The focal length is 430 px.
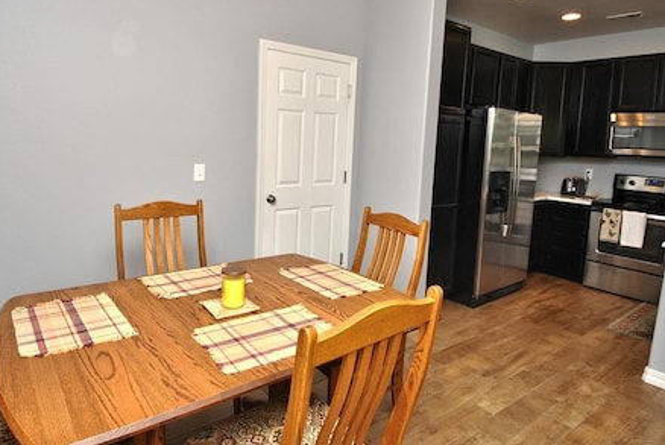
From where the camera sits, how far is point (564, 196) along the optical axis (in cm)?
476

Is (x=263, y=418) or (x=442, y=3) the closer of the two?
(x=263, y=418)

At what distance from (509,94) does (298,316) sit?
3888mm

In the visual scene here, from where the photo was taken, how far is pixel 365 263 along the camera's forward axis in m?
3.71

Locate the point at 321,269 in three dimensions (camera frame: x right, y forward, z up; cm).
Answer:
(-6, 215, -22)

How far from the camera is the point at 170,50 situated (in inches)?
103

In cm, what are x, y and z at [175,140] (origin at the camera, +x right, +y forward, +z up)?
(-102, 274, 54)

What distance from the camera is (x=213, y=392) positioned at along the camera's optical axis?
112 cm

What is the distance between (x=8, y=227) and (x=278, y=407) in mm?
1836

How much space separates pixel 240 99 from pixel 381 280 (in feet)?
5.32

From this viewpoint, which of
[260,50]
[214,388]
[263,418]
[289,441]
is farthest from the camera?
[260,50]

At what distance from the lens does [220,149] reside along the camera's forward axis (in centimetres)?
296

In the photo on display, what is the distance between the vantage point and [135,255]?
2732mm

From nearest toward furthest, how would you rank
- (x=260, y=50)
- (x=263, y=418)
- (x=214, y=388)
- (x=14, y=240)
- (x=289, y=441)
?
(x=289, y=441)
(x=214, y=388)
(x=263, y=418)
(x=14, y=240)
(x=260, y=50)

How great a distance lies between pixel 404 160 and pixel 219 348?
234cm

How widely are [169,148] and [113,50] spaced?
25.5 inches

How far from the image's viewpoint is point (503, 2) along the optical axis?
146 inches

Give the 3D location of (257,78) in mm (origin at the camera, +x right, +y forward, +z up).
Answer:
(-542, 3009, 1045)

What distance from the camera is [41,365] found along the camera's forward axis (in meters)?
1.19

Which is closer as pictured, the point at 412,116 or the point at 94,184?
the point at 94,184

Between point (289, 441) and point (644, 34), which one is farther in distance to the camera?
point (644, 34)

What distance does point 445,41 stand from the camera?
3384mm

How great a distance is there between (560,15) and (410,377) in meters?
4.21
